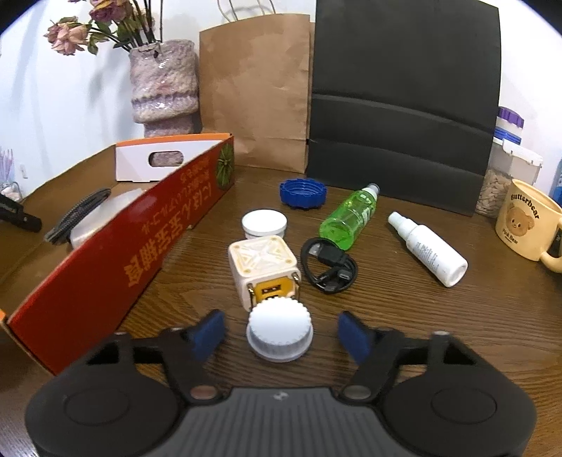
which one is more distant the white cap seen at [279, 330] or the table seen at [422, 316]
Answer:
table
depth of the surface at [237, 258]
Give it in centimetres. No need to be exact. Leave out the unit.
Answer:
17
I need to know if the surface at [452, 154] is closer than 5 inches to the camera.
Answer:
Nope
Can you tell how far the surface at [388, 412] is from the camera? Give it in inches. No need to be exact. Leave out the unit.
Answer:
2
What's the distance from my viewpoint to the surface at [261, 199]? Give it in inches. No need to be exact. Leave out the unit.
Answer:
12
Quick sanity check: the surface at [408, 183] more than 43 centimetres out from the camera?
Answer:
Nope
